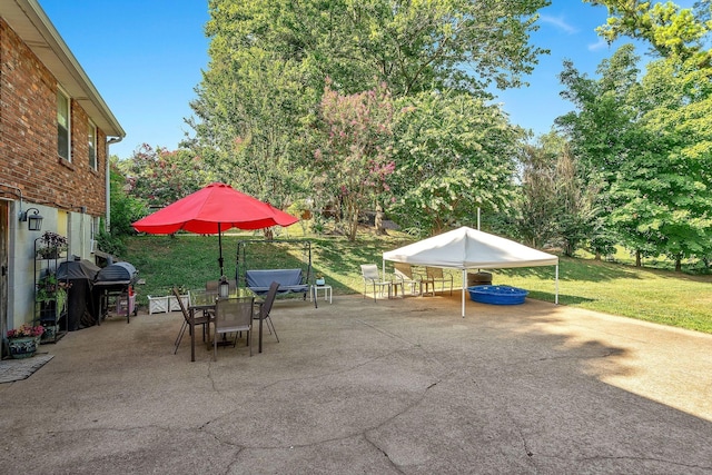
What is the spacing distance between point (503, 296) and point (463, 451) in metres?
7.23

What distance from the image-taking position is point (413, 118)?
50.1 ft

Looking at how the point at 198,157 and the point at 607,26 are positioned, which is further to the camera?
the point at 607,26

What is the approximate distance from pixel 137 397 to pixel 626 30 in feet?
87.2

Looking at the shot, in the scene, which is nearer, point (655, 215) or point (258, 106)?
point (258, 106)

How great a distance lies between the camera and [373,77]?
1867 cm

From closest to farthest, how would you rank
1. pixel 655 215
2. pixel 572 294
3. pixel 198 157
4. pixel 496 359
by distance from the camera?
pixel 496 359 < pixel 572 294 < pixel 198 157 < pixel 655 215

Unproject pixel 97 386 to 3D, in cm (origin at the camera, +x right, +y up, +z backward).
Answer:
(-284, -164, -425)

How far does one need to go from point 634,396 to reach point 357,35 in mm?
17297

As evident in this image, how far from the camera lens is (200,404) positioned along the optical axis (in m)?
3.76

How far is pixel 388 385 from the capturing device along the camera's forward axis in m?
4.25

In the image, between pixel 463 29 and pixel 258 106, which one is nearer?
pixel 258 106

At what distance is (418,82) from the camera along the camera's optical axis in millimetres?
19719

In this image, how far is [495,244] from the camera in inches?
355

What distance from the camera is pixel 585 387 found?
4199 millimetres

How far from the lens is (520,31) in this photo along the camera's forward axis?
1795cm

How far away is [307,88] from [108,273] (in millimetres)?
9619

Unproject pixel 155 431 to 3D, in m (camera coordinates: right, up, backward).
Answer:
(-1.67, -1.61, -3.23)

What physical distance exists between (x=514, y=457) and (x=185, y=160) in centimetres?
1552

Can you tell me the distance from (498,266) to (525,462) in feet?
19.8

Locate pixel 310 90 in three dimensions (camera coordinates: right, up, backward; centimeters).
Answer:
(-162, 529, -1395)

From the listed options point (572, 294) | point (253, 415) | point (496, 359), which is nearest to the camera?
point (253, 415)

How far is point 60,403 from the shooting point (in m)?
3.80
